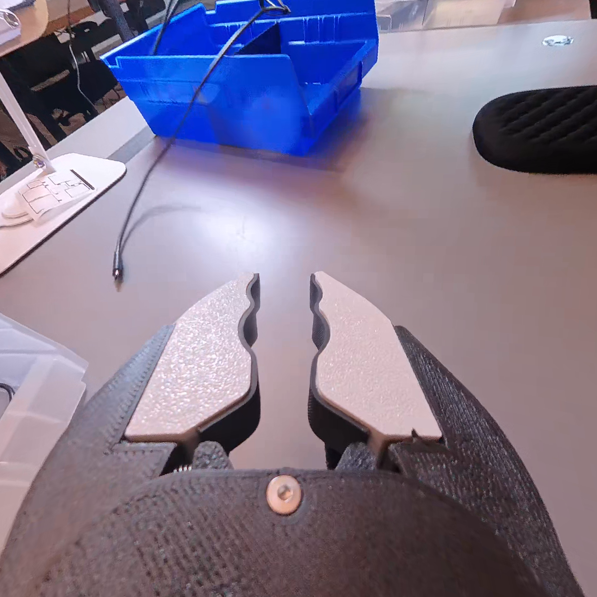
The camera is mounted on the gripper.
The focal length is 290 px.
**Question:** Quick one: depth of the surface at x=529, y=533?
1. 28 mm
2. 51 mm
**Answer:** 2. 51 mm

**Question:** Which is farther from the spot the photo was taken from, the surface at x=266, y=48 or the surface at x=191, y=385?
1. the surface at x=266, y=48
2. the surface at x=191, y=385
**Answer:** 1. the surface at x=266, y=48

**Question:** How far does the surface at x=110, y=96 lie from the point of view of this shot?
1. 2107 mm
2. 4141 mm
**Answer:** 1. 2107 mm

**Question:** How much distance separates the camera from the surface at x=453, y=353?
1. 830 mm
2. 94 mm
3. 402 mm
4. 194 mm
**Answer:** 4. 194 mm

**Question:** please estimate depth for the surface at x=204, y=381
1. 161 mm
2. 16 mm
3. 34 mm
4. 74 mm
**Answer:** 4. 74 mm

**Question:** Could you estimate how far the surface at x=239, y=162 is from the camera?
1. 1735 mm
2. 792 mm
3. 165 mm
4. 362 mm
**Answer:** 4. 362 mm

**Question:** How far is the surface at x=529, y=533 away from the surface at x=239, y=162?
1. 1407 mm
2. 393 mm
3. 919 mm
4. 601 mm
**Answer:** 2. 393 mm

